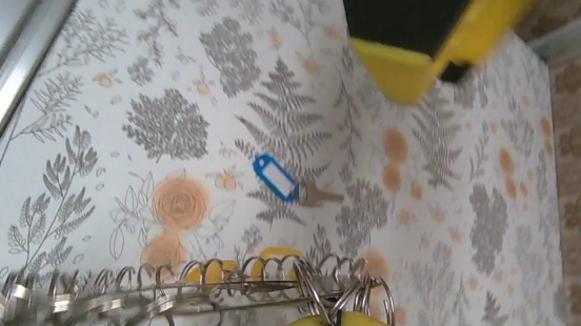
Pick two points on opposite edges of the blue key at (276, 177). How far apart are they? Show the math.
Physical span ≈ 5.3 cm
Endpoints: (255, 156), (298, 199)
Apparent span = √((298 - 255)² + (199 - 156)²) = 61 px
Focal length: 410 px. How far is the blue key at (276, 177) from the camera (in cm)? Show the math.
Distance from the camera = focal length × physical span / apparent span = 410 × 5.3 / 61 = 35.6 cm
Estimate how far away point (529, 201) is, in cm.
62.7
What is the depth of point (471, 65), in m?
0.229
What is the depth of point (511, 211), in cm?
58.4
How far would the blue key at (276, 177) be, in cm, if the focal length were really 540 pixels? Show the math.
Distance from the camera = focal length × physical span / apparent span = 540 × 5.3 / 61 = 46.9 cm
